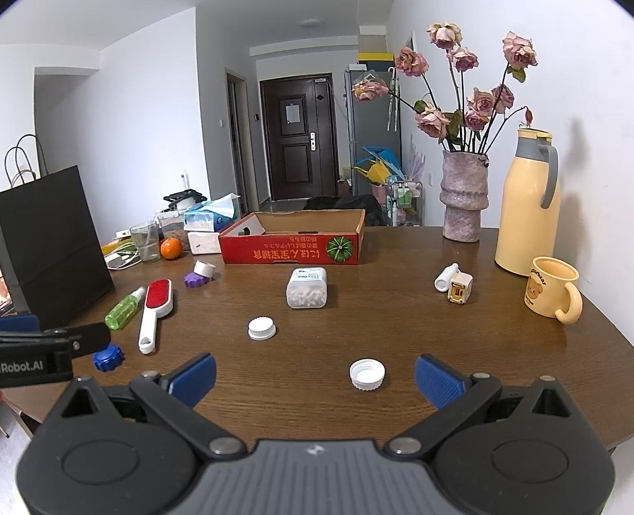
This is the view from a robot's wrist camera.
**Checking: how far is the brown table at (501, 357) from my camera right now?
A) 34.3 centimeters
B) 126.7 centimeters
C) 243.7 centimeters
D) 65.9 centimeters**
A

**When you look at this picture and think about how far things are from the camera, which would you say is nearer, pixel (449, 430) or the white cap at (367, 374)?
A) pixel (449, 430)
B) the white cap at (367, 374)**
A

**Say which is more distant from the camera: pixel (131, 374) or pixel (303, 187).
A) pixel (303, 187)
B) pixel (131, 374)**
A

